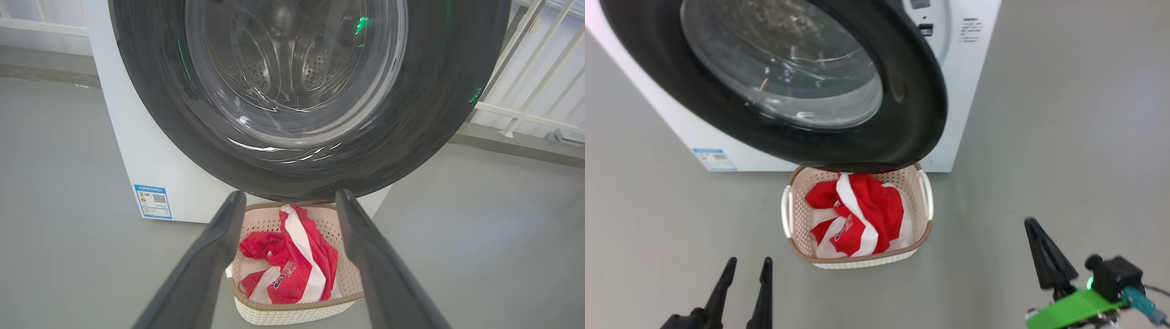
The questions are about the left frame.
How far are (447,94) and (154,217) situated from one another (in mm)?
668

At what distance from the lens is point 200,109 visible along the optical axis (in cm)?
39.0

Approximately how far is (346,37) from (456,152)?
1.300 metres

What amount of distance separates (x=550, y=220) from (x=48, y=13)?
2.586m

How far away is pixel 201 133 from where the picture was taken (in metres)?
0.403

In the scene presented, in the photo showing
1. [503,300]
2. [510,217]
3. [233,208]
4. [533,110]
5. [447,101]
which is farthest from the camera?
[533,110]

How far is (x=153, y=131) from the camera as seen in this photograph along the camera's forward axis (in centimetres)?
44.0

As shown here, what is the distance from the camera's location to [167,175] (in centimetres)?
50.4

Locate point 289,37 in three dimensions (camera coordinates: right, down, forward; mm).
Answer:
(-4, -218, 400)

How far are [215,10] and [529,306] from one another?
105.7 cm

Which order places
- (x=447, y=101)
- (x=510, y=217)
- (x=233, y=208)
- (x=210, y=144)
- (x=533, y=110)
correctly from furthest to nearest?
(x=533, y=110)
(x=510, y=217)
(x=210, y=144)
(x=447, y=101)
(x=233, y=208)

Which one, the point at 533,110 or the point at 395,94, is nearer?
the point at 395,94

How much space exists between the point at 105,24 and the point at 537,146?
215.1 cm

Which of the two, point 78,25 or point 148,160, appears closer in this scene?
point 148,160

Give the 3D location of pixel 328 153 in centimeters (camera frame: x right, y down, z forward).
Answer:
(6.8, -1.9, 42.8)

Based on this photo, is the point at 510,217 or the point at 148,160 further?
the point at 510,217

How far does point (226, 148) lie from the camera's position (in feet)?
1.385

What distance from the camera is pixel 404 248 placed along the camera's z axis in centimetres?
69.0

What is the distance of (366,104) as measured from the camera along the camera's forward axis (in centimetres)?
41.1

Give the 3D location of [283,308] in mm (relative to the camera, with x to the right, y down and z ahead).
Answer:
(-13, 232, 354)

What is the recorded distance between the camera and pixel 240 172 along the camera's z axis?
437 millimetres

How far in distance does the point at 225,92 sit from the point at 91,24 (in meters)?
0.215

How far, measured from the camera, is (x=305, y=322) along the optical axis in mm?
472
